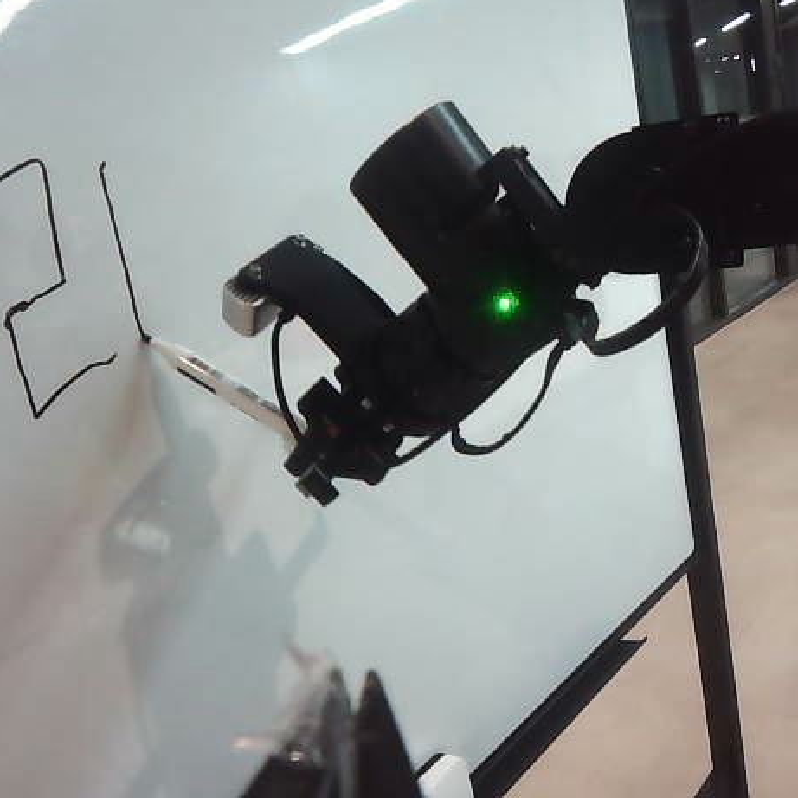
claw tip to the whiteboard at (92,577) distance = 16.6 inches
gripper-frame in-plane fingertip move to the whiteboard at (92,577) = 7.5 inches to the left and 9.7 inches down
